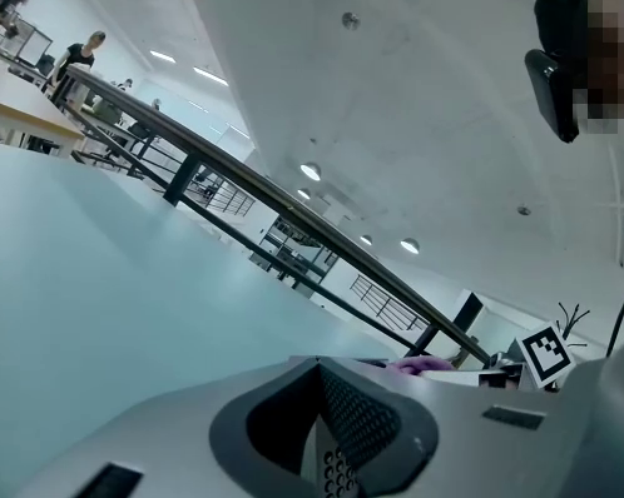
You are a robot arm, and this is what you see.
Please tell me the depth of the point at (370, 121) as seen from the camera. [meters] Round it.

2.97 m.

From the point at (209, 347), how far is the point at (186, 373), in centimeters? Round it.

5 cm.

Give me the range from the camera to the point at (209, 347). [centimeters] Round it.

20 cm.

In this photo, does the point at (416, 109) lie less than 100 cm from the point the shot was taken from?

No.

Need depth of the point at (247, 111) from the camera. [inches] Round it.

123 in.

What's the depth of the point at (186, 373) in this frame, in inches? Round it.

6 in.

